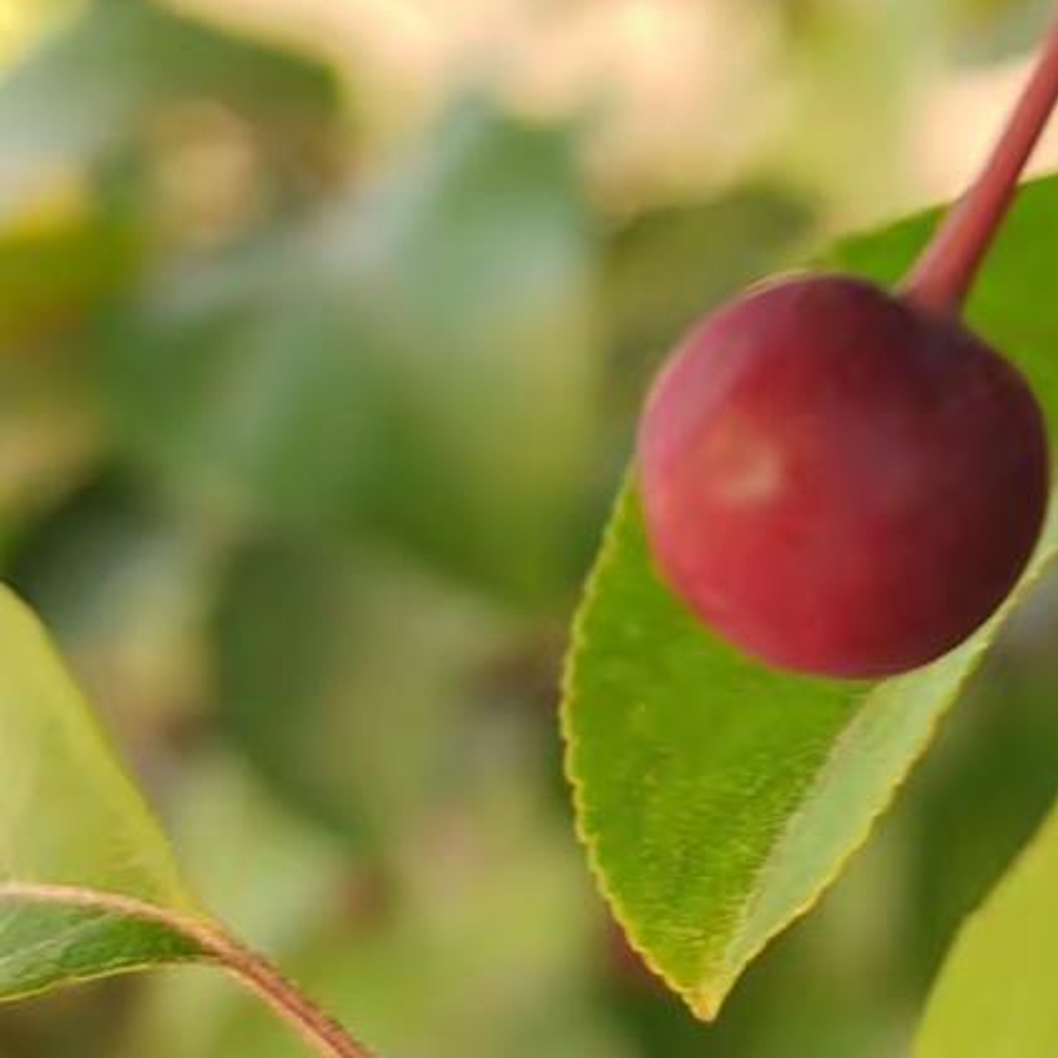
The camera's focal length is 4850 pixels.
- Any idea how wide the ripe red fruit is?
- About 1.4 cm
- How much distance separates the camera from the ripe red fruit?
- About 16.5 cm
